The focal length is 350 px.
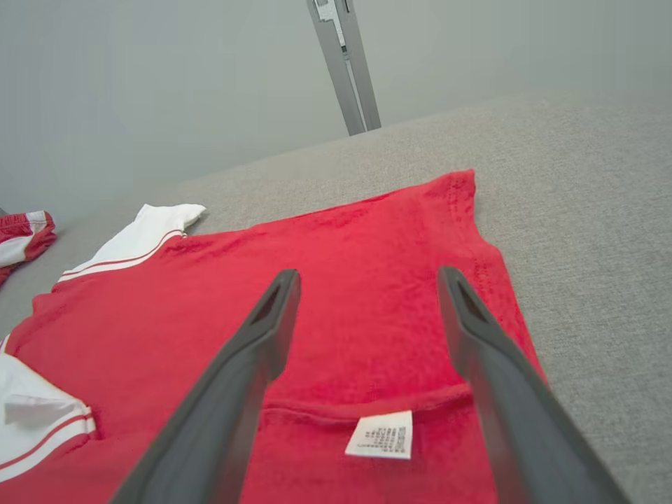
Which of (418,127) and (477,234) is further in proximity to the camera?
(418,127)

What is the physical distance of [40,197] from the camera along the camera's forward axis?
0.923 meters

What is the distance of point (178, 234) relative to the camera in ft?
1.163

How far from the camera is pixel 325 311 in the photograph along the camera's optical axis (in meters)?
0.236

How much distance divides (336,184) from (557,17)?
0.584 metres

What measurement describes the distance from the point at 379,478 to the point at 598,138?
31.7 centimetres

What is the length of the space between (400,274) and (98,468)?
0.224 metres

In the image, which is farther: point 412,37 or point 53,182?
point 53,182

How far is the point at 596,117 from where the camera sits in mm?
310

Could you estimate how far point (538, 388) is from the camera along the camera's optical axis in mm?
65

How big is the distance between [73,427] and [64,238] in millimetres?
364

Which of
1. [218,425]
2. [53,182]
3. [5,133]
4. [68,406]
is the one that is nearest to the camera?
[218,425]

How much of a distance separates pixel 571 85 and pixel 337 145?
285 mm

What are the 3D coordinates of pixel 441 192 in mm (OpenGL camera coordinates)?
(79, 45, -255)

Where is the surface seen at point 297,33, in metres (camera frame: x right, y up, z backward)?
(-0.072, 0.410, -0.647)

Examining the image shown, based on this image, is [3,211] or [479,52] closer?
[479,52]

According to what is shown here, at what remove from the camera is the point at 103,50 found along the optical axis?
0.685 m

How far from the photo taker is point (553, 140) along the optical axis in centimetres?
29.9

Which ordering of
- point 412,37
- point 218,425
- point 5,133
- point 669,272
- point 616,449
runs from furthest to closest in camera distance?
point 5,133 > point 412,37 > point 669,272 > point 616,449 > point 218,425

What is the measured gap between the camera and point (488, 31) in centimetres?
61.4

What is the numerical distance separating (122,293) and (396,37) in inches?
24.52

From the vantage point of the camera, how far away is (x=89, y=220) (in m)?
0.516

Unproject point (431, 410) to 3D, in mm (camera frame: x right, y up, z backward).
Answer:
(47, -77, -166)
